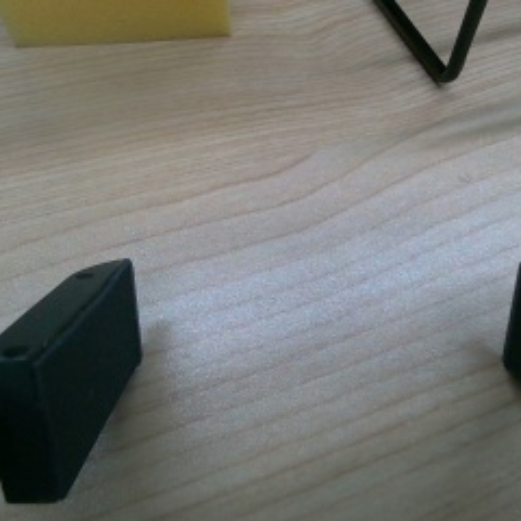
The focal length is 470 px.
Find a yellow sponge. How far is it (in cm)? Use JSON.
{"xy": [46, 22], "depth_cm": 14.0}
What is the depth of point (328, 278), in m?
0.109
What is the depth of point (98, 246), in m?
0.112
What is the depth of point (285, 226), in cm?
11.5
